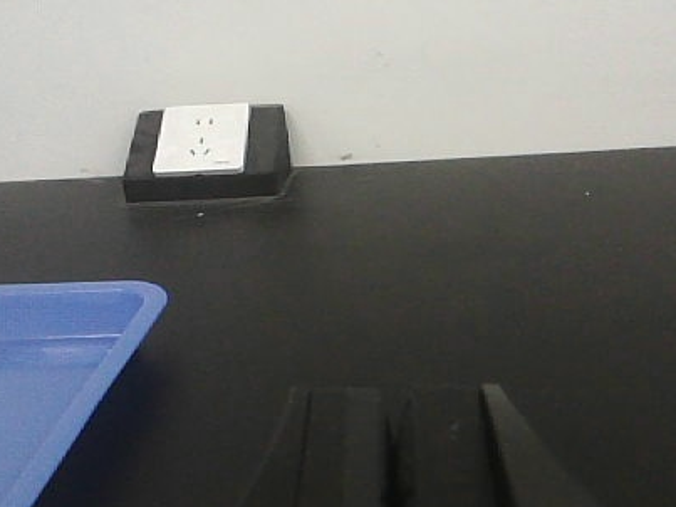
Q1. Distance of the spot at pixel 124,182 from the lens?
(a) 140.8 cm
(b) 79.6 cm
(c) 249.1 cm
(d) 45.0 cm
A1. (b)

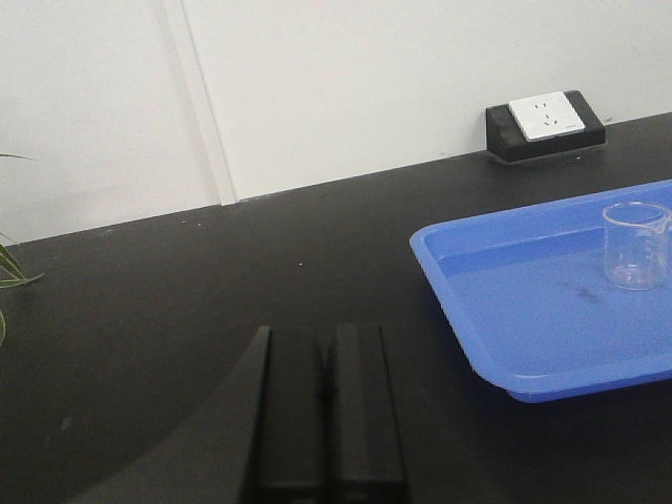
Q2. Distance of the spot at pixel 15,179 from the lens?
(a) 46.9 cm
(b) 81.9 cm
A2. (b)

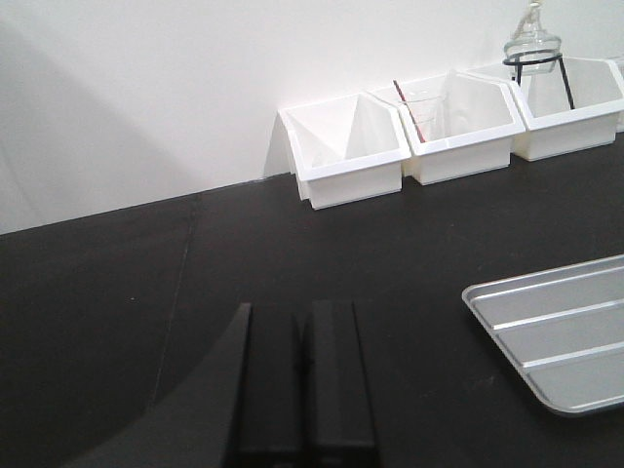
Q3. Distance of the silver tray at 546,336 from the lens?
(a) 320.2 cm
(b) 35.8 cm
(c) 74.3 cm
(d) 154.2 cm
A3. (b)

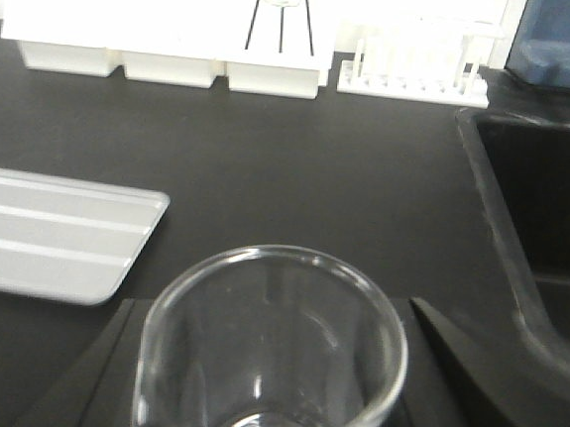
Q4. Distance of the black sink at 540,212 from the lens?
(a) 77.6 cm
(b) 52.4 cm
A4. (a)

